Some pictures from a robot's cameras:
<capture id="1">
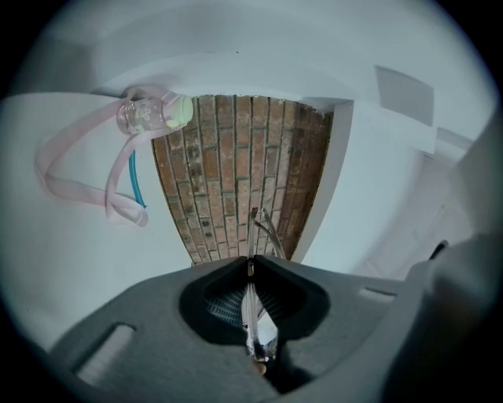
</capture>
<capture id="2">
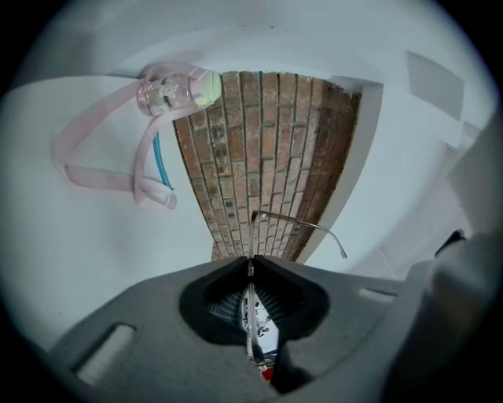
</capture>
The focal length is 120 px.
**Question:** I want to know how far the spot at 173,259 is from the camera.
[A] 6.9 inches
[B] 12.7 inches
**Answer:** B

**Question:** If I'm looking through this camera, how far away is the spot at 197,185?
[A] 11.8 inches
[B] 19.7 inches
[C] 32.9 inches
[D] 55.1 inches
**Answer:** B

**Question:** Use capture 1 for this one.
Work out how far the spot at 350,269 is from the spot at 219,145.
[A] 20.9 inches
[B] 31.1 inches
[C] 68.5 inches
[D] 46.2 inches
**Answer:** C

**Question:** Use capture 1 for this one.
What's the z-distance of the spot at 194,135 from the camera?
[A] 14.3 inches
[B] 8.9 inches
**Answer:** A

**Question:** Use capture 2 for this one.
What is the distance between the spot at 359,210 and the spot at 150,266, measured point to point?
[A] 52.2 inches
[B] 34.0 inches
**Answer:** B

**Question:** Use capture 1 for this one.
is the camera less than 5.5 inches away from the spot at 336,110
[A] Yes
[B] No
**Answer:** B

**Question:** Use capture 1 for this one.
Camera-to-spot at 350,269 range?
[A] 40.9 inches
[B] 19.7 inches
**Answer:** A

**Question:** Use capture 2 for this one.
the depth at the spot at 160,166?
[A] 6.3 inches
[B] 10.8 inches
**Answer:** B

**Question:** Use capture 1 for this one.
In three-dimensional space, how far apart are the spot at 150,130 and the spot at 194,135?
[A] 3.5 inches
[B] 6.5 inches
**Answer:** B

